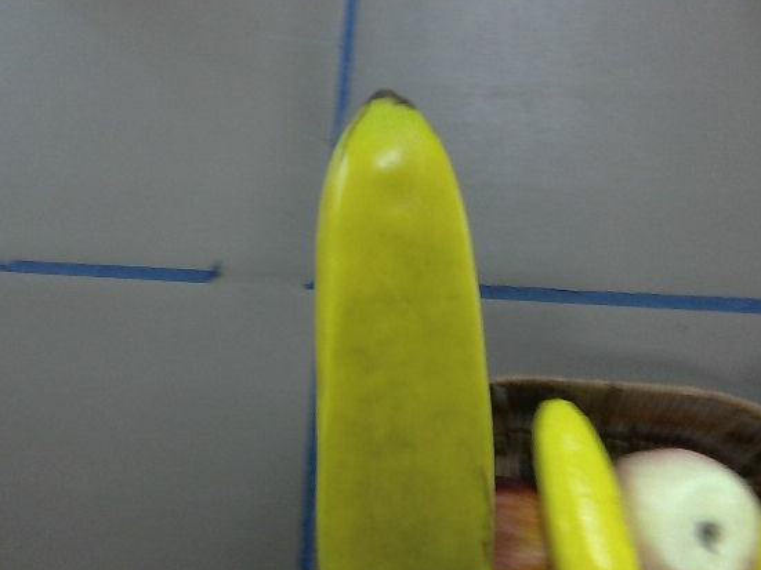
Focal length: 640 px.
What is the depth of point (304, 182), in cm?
49.2
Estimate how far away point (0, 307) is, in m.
0.503
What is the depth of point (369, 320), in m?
0.125
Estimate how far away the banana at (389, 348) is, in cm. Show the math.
True size ≈ 3.4 cm
Edge pixels: (317, 349), (484, 348)
Apparent size = √((484 - 317)² + (349 - 348)²) = 167 px
Depth = focal length · true size / apparent size = 640 · 3.4 / 167 = 13.0 cm
